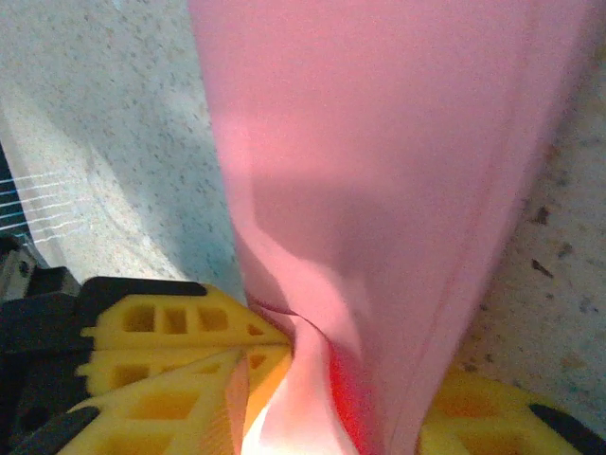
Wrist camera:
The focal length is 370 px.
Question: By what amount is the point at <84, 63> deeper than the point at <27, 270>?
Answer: About 6.6 cm further away.

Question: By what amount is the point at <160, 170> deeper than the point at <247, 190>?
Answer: About 4.8 cm further away.

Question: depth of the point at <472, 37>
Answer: The point at <472, 37> sits about 6.5 cm away.

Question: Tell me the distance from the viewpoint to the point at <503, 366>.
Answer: Looks like 8.0 cm.

